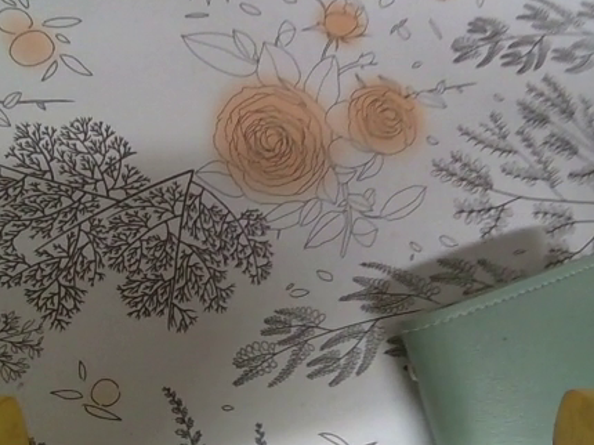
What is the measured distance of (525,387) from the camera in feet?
0.51

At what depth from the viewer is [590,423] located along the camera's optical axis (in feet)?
0.28

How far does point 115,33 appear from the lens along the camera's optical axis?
0.17m

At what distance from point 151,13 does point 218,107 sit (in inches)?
1.49

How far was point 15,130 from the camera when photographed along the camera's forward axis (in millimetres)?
150

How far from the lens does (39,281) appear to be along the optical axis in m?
0.14

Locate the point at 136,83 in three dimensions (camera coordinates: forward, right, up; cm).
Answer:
(16.5, -5.0, 4.3)

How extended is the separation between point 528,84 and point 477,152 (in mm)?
42

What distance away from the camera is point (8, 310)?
13.9 centimetres

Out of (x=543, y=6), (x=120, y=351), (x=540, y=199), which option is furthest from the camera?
(x=543, y=6)

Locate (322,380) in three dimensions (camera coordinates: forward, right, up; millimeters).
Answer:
(162, 8, -47)

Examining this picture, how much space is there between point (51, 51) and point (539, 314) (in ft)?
0.54

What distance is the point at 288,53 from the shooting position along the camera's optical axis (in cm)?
18.4

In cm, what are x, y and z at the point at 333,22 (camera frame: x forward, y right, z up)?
(19.3, 1.3, 7.2)

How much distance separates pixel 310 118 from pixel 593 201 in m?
0.12

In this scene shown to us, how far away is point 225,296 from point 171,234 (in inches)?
0.95

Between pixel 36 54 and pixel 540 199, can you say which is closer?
pixel 36 54

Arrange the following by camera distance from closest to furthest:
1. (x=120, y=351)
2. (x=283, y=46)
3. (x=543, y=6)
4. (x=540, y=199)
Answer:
(x=120, y=351) < (x=283, y=46) < (x=540, y=199) < (x=543, y=6)

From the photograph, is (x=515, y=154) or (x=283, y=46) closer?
(x=283, y=46)

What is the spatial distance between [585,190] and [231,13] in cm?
15.0

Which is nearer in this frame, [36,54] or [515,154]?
[36,54]

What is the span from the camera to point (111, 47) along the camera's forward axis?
0.540ft

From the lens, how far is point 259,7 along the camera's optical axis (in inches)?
7.27
